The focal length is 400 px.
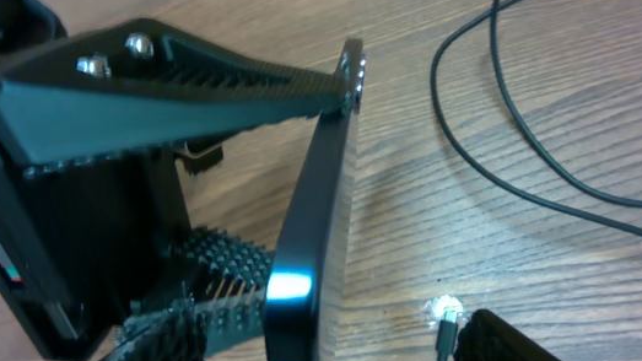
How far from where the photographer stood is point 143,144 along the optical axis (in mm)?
98

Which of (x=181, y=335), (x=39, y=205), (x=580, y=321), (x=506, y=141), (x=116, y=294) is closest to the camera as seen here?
(x=181, y=335)

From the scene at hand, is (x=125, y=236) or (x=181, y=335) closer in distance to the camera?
(x=181, y=335)

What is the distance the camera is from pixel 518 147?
292mm

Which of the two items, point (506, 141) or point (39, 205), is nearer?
point (39, 205)

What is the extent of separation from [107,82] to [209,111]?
23 mm

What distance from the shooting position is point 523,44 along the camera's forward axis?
31.8cm

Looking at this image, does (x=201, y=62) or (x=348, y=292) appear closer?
(x=201, y=62)

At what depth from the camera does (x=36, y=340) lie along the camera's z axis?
13.4 centimetres

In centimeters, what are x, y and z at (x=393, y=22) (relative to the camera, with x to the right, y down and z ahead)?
(6.7, -14.5, 36.4)

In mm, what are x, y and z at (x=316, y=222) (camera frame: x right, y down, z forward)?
(-1, 7, 70)

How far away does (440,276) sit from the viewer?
0.917 ft

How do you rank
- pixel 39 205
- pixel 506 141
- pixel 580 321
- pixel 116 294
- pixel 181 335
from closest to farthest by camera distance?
pixel 181 335, pixel 39 205, pixel 116 294, pixel 580 321, pixel 506 141

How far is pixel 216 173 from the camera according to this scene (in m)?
0.368

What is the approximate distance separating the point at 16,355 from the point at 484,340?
0.437 m

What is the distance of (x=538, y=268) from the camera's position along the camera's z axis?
262 mm

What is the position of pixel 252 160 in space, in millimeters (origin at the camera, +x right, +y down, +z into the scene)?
(-61, -18, 361)

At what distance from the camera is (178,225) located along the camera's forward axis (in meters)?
0.175

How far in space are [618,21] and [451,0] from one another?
5.25 inches

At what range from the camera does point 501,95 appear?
30.9cm

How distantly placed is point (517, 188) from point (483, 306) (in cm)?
8.7

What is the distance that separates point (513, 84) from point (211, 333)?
0.287m
